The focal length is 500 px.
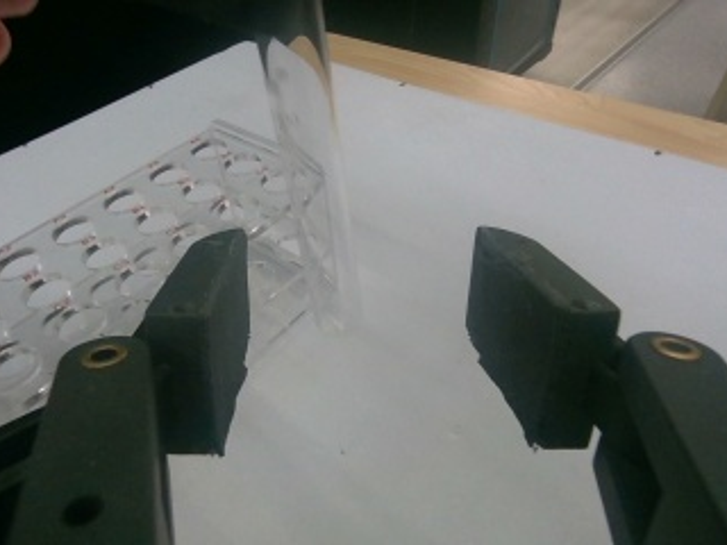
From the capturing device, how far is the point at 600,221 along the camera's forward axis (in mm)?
290

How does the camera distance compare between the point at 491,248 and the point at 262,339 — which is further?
the point at 262,339

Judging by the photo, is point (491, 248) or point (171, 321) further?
point (491, 248)

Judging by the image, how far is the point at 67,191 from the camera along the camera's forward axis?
328 millimetres

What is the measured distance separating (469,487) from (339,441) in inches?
2.03

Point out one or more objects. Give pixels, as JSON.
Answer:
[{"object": "clear plastic rack", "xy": [82, 307]}, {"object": "clear tube", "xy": [305, 160]}]

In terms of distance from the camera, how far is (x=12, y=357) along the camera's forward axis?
0.486 ft

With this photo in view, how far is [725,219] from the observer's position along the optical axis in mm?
287

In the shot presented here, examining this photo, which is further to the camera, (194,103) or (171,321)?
(194,103)

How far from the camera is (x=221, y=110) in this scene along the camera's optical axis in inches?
15.88

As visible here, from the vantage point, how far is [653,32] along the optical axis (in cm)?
220.2

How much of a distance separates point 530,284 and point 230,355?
0.171ft

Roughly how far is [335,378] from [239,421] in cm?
4.5

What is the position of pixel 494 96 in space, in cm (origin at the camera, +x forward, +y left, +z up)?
(44.3, -11.4, 15.5)

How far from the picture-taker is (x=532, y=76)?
195.1cm

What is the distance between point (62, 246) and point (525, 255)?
0.174 m

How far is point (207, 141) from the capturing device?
0.765ft

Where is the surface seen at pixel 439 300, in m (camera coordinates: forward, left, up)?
(0.251, -0.037, -0.014)
